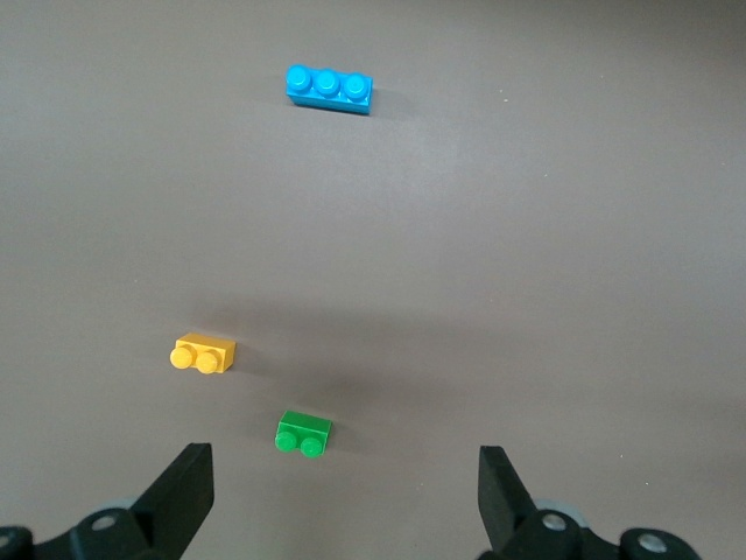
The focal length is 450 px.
On which side, left or right, of the fingers is the small yellow-orange two-stud plastic block at pixel <203, 352>?
Answer: I'm going with left.
Tool tip moves 56 centimeters along its heading. Still short of the small yellow-orange two-stud plastic block at pixel <203, 352> afterwards? (yes/no)
Answer: No.
